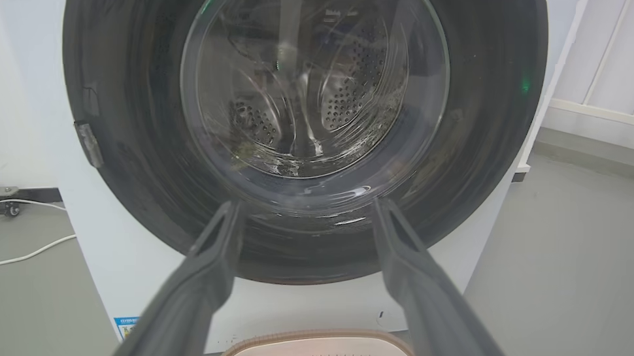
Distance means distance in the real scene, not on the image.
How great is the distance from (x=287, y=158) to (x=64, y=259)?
0.718 m

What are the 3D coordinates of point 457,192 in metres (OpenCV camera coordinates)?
(0.180, 0.019, 0.407)

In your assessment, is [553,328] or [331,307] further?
[553,328]

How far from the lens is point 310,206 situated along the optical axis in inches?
17.43

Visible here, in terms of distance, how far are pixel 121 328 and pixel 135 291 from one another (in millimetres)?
92

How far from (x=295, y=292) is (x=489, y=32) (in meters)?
0.437

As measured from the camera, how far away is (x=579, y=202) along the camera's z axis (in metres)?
1.134

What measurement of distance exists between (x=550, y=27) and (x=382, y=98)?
20.9 centimetres

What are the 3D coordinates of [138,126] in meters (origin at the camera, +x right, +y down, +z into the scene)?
(-0.184, -0.053, 0.333)

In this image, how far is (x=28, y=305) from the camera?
66.5cm

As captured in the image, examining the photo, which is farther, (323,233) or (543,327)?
(543,327)

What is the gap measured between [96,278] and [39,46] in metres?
0.303

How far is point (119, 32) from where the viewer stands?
0.290 metres

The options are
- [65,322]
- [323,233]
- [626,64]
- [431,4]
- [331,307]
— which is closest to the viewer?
[431,4]

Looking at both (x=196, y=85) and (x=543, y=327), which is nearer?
(x=196, y=85)

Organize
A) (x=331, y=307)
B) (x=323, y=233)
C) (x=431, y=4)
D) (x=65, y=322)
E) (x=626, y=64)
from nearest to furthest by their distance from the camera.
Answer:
(x=431, y=4), (x=323, y=233), (x=331, y=307), (x=65, y=322), (x=626, y=64)

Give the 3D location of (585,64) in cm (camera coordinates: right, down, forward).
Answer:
(128.8, -54.4, 148.0)

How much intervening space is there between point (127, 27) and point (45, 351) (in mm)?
638

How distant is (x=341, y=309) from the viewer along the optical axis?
0.549 meters

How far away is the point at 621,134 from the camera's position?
150.4 centimetres

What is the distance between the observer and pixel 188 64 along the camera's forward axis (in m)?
0.343

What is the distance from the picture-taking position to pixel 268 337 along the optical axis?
1.502 feet

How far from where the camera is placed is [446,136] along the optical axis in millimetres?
389
